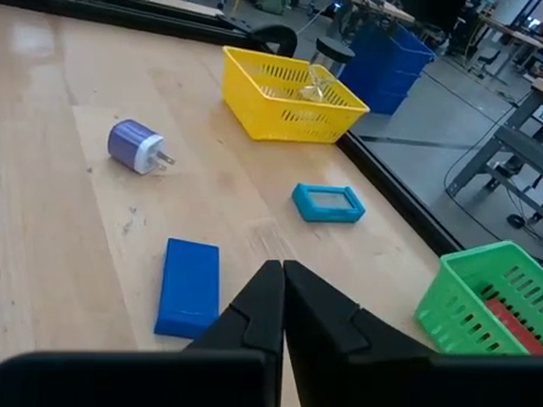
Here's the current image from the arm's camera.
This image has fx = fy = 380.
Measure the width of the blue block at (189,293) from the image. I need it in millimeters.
I'd estimate 33 millimeters.
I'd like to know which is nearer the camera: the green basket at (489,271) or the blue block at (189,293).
The blue block sits closer.
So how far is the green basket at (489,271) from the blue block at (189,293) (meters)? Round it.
My estimate is 0.26 meters.
